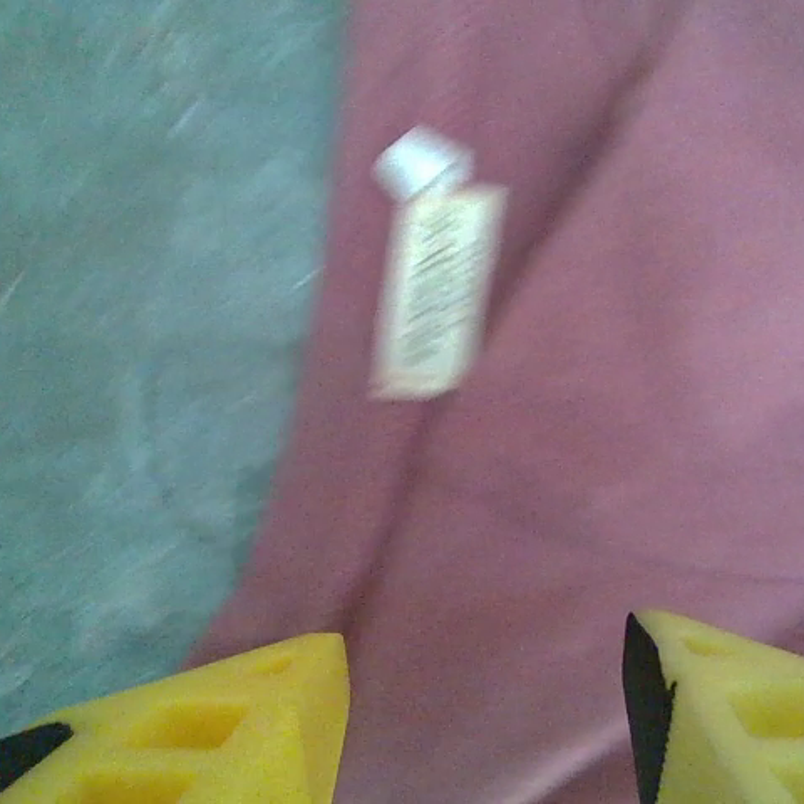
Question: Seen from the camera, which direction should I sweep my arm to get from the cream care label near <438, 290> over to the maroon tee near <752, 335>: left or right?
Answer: right

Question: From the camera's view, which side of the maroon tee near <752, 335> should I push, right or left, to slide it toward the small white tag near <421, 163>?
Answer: right

